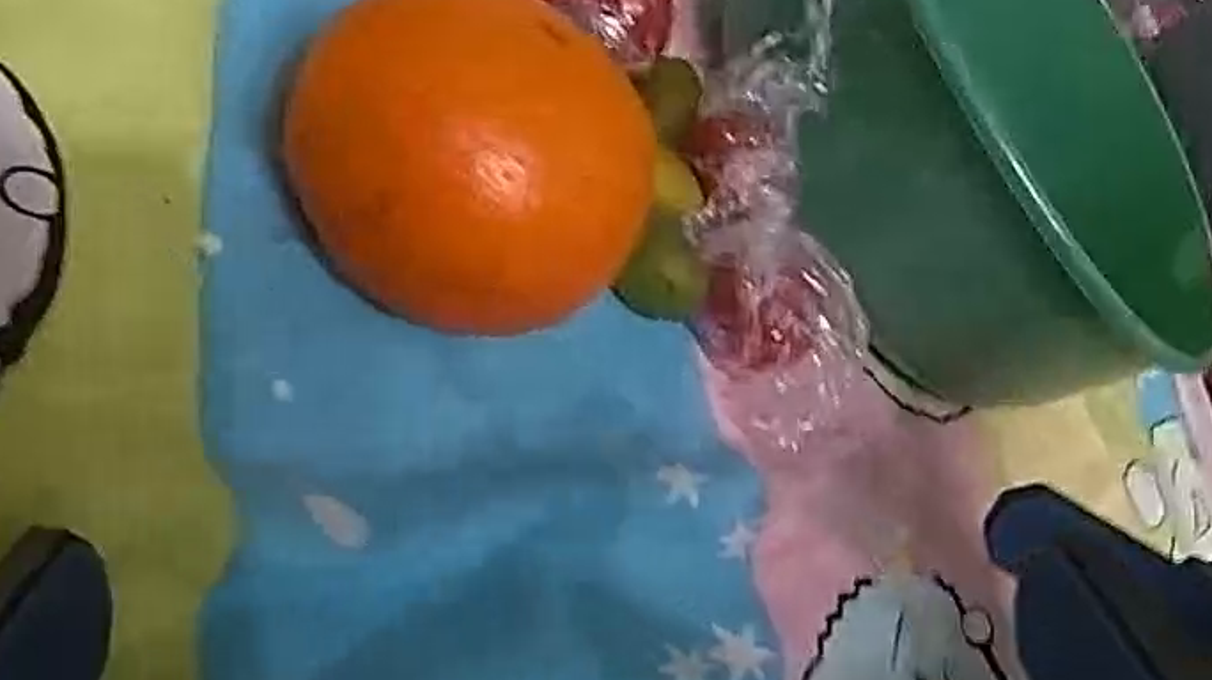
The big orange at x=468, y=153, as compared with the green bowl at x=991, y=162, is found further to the left in the image.
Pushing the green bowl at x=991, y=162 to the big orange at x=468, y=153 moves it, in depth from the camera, closer
